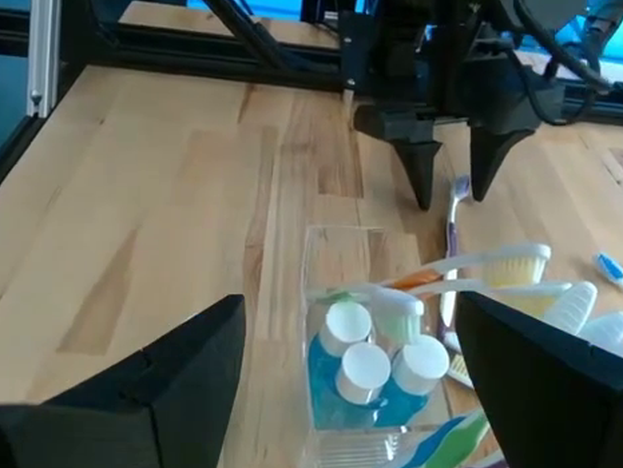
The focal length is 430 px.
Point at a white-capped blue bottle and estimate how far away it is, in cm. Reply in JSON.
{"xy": [420, 363], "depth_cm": 20.0}
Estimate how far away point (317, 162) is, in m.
0.433
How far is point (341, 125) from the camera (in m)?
0.477
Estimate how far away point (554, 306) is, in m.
0.168
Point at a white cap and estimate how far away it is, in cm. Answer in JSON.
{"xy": [364, 372], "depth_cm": 19.4}
